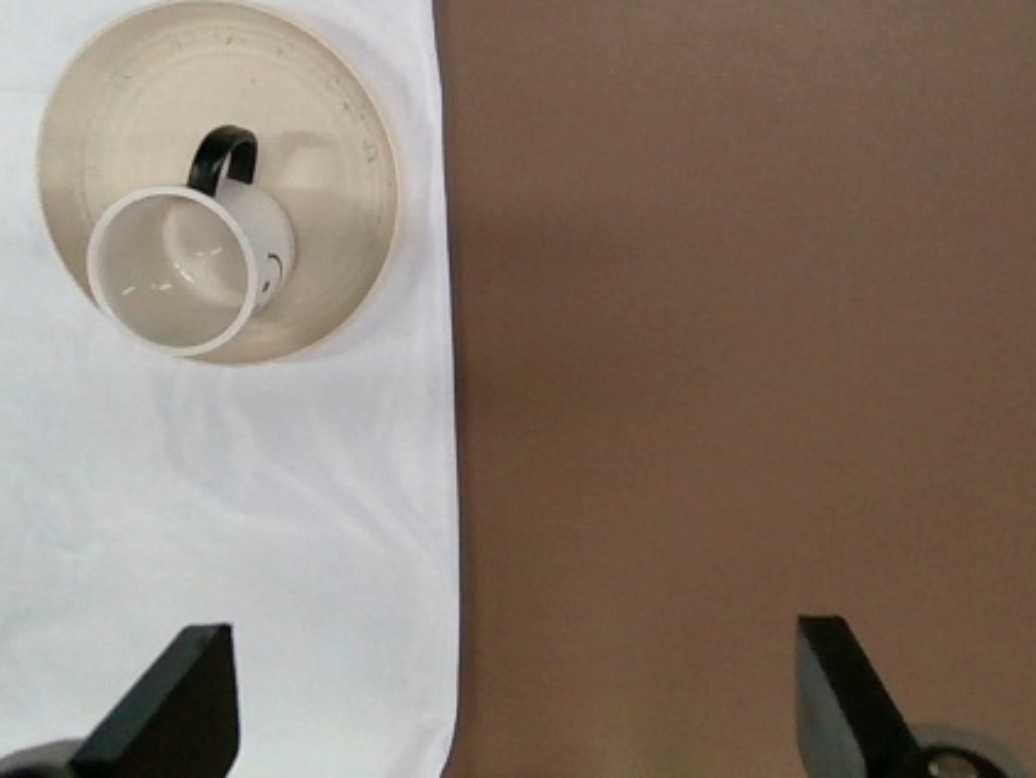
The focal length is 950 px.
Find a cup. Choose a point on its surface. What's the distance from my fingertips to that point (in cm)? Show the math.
Where the fingertips would meet: at (517, 636), depth ~ 16.4 cm
Cup: at (190, 256), depth ~ 61.3 cm
Ahead = object depth - fingertip depth = 61.3 - 16.4 = 44.9 cm
Right of the fingertips ~ -24.2 cm
Down from the fingertips ~ -8.2 cm
Straight-line distance = sqrt(ahead**2 + right**2 + down**2) = sqrt(44.9**2 + (-24.2)**2 + (-8.2)**2) = 51.7 cm
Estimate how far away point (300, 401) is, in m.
0.633
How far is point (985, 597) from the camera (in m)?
0.649
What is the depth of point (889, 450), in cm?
63.1
